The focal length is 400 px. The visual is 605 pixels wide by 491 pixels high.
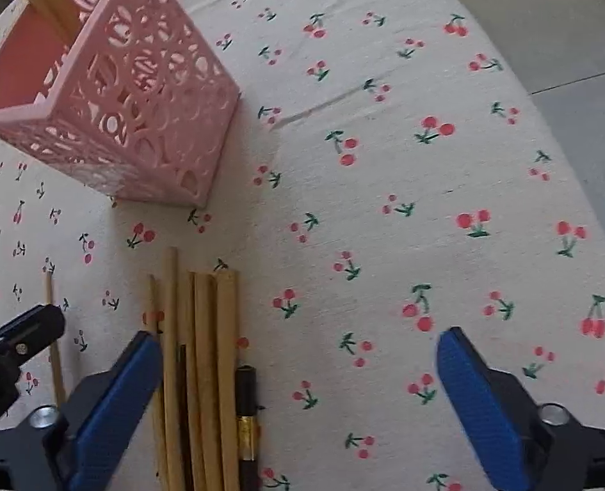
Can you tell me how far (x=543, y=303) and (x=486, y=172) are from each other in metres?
0.059

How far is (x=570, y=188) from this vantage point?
0.140 meters

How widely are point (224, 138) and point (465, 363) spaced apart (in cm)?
15.0

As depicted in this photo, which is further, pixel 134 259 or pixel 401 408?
pixel 134 259

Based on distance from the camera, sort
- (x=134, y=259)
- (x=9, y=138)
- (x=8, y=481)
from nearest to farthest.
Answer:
1. (x=8, y=481)
2. (x=9, y=138)
3. (x=134, y=259)

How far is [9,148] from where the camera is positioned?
251mm

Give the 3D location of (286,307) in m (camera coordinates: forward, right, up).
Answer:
(0.165, -0.007, -0.026)

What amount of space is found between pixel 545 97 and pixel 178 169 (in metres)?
0.457

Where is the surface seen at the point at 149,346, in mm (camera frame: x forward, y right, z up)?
(100, -42, -28)

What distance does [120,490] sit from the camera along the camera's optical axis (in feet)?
0.549

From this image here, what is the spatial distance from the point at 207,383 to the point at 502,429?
0.414 feet

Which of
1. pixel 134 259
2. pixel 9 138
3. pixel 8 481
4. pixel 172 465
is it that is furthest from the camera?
pixel 134 259

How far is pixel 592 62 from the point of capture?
386mm

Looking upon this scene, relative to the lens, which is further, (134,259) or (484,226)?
(134,259)

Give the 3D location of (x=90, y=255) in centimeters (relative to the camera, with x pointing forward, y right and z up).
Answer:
(20.0, -11.9, -0.6)

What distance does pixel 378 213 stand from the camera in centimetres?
16.2

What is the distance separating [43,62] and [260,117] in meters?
0.111

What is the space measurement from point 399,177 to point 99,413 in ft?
0.461

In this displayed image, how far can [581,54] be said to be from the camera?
39.2cm

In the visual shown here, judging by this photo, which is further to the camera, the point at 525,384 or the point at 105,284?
the point at 105,284

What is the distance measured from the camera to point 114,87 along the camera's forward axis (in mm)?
110

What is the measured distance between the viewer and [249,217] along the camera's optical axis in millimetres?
178

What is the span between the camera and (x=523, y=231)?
5.63 inches
